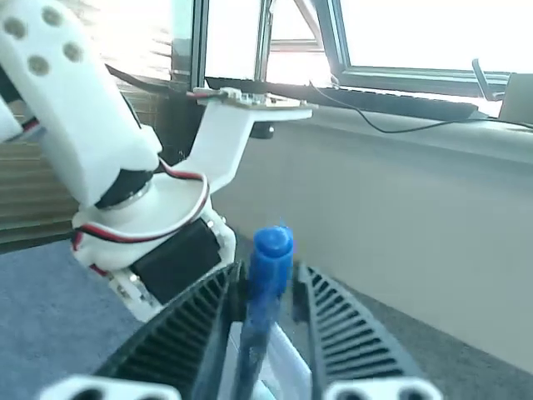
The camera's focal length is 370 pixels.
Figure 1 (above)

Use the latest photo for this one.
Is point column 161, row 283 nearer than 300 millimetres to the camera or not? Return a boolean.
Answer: True
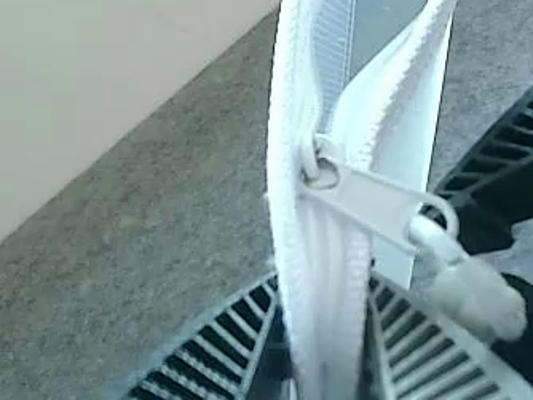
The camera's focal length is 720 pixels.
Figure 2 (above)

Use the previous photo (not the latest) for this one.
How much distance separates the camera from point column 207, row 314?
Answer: 100 millimetres
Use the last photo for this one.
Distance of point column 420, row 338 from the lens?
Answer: 105 millimetres
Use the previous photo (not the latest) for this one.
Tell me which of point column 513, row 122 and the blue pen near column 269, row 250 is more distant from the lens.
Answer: Point column 513, row 122
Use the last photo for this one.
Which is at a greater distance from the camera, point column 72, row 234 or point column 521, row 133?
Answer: Point column 72, row 234
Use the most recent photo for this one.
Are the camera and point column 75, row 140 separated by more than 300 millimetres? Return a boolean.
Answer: True
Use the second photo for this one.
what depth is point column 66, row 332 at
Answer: 486 millimetres
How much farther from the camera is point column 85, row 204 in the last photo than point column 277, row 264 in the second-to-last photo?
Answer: 478 millimetres
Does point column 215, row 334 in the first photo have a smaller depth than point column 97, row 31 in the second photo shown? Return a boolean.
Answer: True
